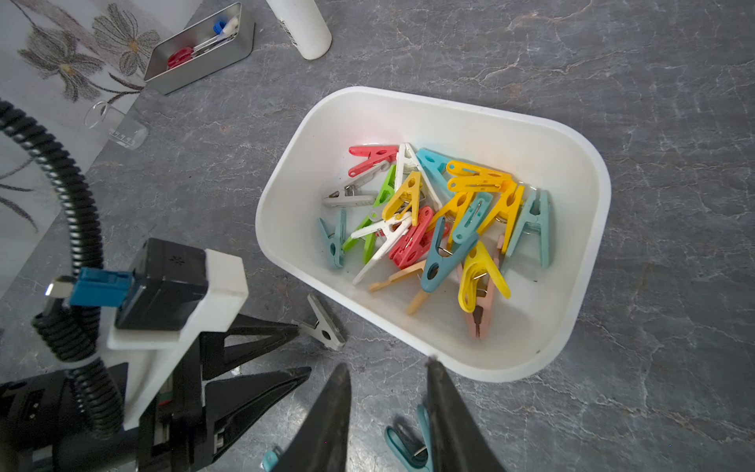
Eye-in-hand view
How far would my fingertips travel in a straight line to get to the storage box at (x=523, y=144)? (in centimetres) Leave out the unit.

18.4

the depth at the yellow clothespin at (x=478, y=262)? (in centimetres) Leave out the unit.

20.3

am i left of the yellow clothespin at (x=478, y=262)
Return a boolean.

true

